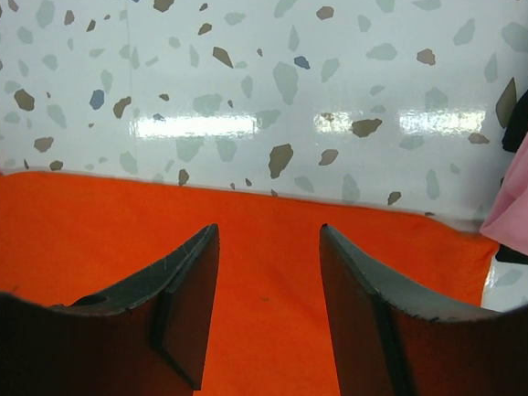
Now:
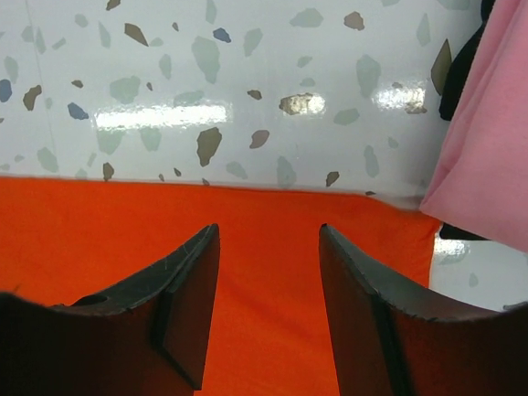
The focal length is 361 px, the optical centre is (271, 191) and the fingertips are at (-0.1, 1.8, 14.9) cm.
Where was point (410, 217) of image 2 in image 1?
[469, 238]
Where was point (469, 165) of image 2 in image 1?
out of view
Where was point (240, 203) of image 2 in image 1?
[305, 214]
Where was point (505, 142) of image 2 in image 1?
out of view
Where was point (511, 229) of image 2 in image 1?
out of view
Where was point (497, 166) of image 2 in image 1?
out of view
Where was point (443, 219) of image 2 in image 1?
[505, 242]
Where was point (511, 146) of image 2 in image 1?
out of view
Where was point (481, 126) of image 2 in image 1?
out of view
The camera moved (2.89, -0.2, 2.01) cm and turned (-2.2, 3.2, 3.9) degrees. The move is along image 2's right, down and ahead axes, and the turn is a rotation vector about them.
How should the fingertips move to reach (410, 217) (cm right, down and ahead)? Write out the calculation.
Match in image 1: (469, 238)
Lens distortion: small
With the camera's turn undone = (469, 238) rotated by (2.2, -3.2, -3.9) degrees = (445, 210)
Parallax in x = 445 - 410 = 35 px
Pixels from centre = 445 - 271 = 174 px
Depth = (focal length · move right - pixels from centre · move ahead) / parallax = (361 · 2.89 - 174 · 2.01) / 35 = (1043.29 - 349.74) / 35 = 693.55 / 35 = 19.8 cm
Right of the camera = (x - centre x) · depth / focal length = (410 - 271) · 19.8 / 361 = 7.6 cm
Down from the camera = (y - centre y) · depth / focal length = (217 - 191) · 19.8 / 361 = 1.4 cm
From the fingertips = (right, down, depth) - fingertips = (7.6, 1.4, 19.8) - (-0.1, 1.8, 14.9) = (7.7, -0.4, 4.9) cm
Would closing now pinch that exact spot? no
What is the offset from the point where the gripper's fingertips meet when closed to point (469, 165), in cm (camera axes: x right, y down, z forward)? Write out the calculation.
Match in image 1: out of view, so can't triangulate
Depth ≈ 14.4 cm
Right of the camera = (x - centre x) · depth / focal length = (469 - 271) · 14.4 / 361 = 7.9 cm
Down from the camera = (y - centre y) · depth / focal length = (165 - 191) · 14.4 / 361 = -1.0 cm
From the fingertips = (right, down, depth) - fingertips = (7.9, -1.0, 14.4) - (-0.1, 1.8, 14.9) = (8.0, -2.8, -0.5) cm
Would closing now pinch that exact spot? no
